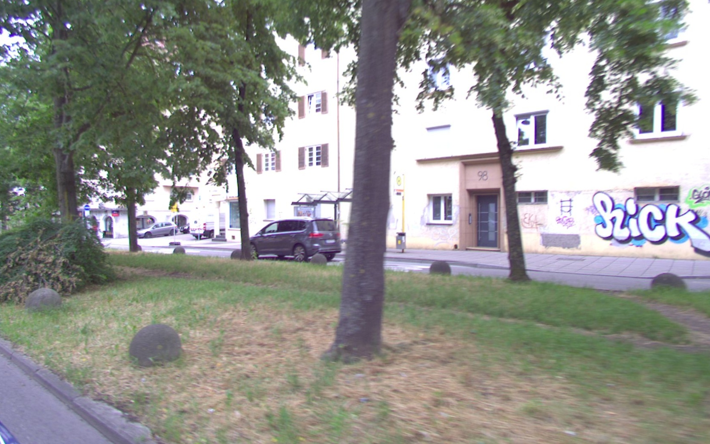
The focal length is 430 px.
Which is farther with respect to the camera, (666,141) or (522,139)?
(666,141)

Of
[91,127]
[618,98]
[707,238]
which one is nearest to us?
[618,98]

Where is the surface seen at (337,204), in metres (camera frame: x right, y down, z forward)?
(-0.88, -0.87, 21.34)

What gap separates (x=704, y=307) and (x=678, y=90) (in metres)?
2.90

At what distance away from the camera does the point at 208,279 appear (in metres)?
8.96

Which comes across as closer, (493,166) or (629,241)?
(629,241)

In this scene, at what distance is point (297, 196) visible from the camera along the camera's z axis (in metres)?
25.6

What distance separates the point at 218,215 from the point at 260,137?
19325 millimetres

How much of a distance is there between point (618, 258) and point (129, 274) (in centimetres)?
1501

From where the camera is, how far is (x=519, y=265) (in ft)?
25.4

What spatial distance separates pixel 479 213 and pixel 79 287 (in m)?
15.8

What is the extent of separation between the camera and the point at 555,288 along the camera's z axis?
6607 millimetres

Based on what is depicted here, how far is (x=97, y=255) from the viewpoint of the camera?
28.8 feet

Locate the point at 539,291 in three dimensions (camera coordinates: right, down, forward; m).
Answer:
(2.68, 0.99, 6.37)

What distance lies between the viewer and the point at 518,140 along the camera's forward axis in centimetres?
820

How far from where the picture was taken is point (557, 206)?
1681cm

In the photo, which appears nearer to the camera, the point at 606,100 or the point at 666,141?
the point at 606,100

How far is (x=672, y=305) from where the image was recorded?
19.6 ft

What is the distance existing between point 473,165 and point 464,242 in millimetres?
3307

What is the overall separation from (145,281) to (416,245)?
1388cm

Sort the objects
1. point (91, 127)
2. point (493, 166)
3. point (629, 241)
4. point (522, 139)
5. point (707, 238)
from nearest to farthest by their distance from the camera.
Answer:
point (522, 139) → point (91, 127) → point (707, 238) → point (629, 241) → point (493, 166)

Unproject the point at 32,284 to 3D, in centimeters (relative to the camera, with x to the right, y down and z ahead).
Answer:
(-597, 113, 757)

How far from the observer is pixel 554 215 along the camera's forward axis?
1680 cm
